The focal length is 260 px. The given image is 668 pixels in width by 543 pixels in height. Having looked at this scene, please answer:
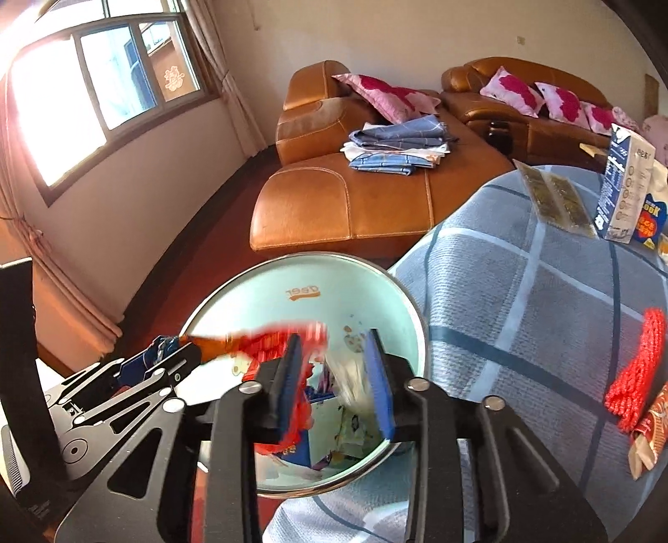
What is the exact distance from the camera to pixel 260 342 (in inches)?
6.53

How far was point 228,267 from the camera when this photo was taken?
130.1 cm

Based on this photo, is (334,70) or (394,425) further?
(334,70)

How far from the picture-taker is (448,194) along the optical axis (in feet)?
2.279

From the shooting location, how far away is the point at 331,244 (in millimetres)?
796

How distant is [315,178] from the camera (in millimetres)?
881

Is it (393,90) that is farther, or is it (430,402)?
(393,90)

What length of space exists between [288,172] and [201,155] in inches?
49.98

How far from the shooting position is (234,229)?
62.45 inches

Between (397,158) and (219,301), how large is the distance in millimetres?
736

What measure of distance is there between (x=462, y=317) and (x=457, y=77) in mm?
2353

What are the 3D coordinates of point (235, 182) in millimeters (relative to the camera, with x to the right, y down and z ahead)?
(-850, -816, 2094)

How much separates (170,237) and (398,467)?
70.82 inches

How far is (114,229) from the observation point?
1052 millimetres

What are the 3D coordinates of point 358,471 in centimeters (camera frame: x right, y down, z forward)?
(1.6, 11.0, 11.2)

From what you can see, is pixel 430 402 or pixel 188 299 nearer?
pixel 430 402

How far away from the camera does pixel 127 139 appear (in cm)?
104.1

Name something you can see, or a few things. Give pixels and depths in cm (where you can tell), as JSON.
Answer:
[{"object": "snack packet", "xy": [649, 222]}, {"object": "blurred whitish wrapper", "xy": [353, 384], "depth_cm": 26.2}, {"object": "pale green basin", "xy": [267, 293], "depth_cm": 27.7}, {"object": "blue checked cloth", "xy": [522, 301], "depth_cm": 14.7}, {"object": "milk carton", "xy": [622, 184]}, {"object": "orange wrapper", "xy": [651, 426]}]
